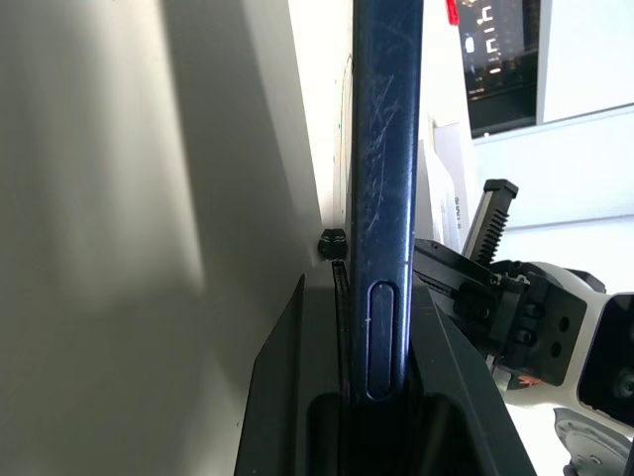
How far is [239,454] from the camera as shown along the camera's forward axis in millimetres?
54

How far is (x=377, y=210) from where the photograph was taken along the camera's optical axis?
2.36 inches

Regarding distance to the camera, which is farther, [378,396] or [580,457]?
[580,457]

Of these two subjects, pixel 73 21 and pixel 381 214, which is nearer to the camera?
pixel 381 214

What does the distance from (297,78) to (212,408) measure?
14.2cm

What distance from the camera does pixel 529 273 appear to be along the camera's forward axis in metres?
0.164

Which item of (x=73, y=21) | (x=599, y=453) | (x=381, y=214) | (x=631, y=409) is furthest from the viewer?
(x=599, y=453)

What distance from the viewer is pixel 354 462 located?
0.209ft

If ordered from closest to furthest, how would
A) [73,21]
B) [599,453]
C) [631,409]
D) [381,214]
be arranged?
[381,214], [73,21], [631,409], [599,453]

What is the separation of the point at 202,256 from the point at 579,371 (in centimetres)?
14.8

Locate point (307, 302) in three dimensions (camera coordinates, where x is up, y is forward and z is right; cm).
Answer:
(-1.2, 7.4, -0.2)

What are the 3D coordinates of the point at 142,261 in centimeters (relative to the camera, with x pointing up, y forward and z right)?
(-0.5, 9.1, -4.1)

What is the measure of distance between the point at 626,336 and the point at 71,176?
17.8 cm

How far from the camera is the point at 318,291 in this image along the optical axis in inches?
3.03

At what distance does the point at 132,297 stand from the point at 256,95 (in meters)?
0.092

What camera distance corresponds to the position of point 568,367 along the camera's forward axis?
0.153 meters

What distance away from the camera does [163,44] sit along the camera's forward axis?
0.105 metres

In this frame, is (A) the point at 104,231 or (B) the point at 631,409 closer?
(A) the point at 104,231

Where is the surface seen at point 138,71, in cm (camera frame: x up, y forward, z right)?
(4.3, 9.7, -4.5)

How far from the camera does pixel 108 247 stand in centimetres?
8.5

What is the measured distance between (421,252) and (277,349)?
94 millimetres

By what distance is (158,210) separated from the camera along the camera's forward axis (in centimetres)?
9.7

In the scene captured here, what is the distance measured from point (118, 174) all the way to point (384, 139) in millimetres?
63
